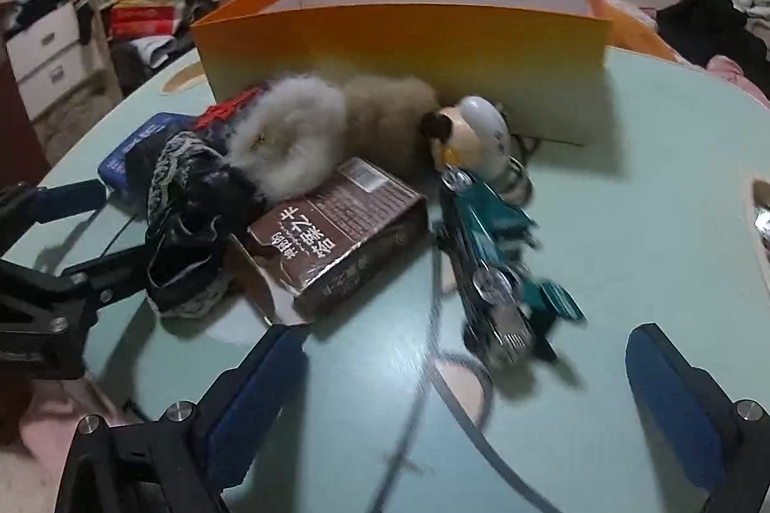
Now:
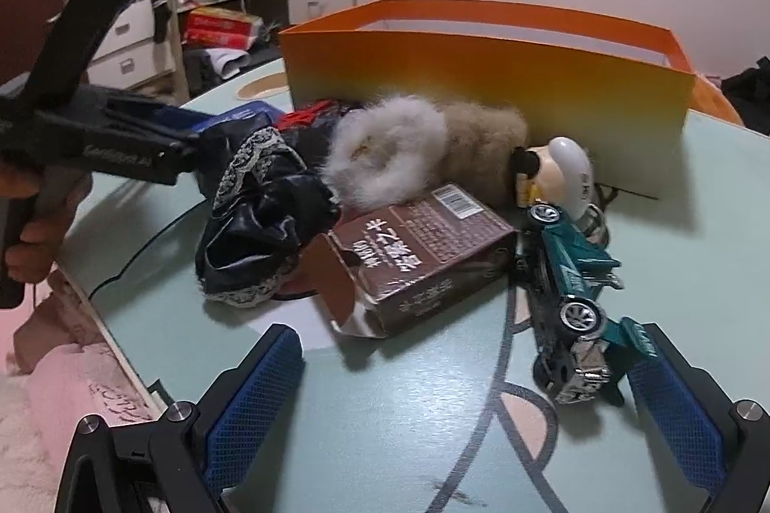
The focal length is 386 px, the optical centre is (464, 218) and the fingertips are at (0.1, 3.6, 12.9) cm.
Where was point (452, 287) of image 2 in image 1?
[370, 262]
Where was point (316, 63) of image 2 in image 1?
[228, 51]
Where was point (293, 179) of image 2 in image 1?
[211, 179]
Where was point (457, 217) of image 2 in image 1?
[365, 192]
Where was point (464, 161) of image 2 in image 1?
[367, 136]
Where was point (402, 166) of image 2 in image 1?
[306, 149]
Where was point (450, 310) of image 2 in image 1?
[372, 282]
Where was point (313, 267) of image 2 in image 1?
[236, 266]
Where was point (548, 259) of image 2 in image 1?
[462, 227]
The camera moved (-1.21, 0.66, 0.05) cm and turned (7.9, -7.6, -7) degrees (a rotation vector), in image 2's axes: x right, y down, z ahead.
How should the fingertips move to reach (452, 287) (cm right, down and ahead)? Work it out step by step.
Match in image 1: (370, 262)
Lens distortion: small
Without the rotation = (370, 262) rotated by (-7.9, 7.6, 7) degrees = (413, 307)
Disparity in x = 413 - 452 = -39 px
Pixels from centre = 413 - 464 = -51 px
Depth = (focal length · move right - pixels from centre · move ahead) / disparity = (386 · (-1.21) - (-51) · 0.05) / (-39) = (-467.06 - (-2.55)) / (-39) = -464.51 / (-39) = 11.9 cm
Right of the camera = (x - centre x) · depth / focal length = (452 - 464) · 11.9 / 386 = -0.4 cm
Down from the camera = (y - centre y) · depth / focal length = (287 - 218) · 11.9 / 386 = 2.1 cm
From the fingertips = (right, down, depth) - fingertips = (-0.4, 2.1, 11.9) - (0.1, 3.6, 12.9) = (-0.5, -1.5, -1.0) cm
Between the fingers? maybe
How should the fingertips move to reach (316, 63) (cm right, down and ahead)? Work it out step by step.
Match in image 1: (228, 51)
Lens distortion: too large to triangulate
Depth by eye ≈ 20.8 cm
Right of the camera ≈ -9.0 cm
Down from the camera ≈ -9.4 cm
From the fingertips = (right, down, depth) - fingertips = (-9.0, -9.4, 20.8) - (0.1, 3.6, 12.9) = (-9.1, -13.0, 7.9) cm
Between the fingers? no
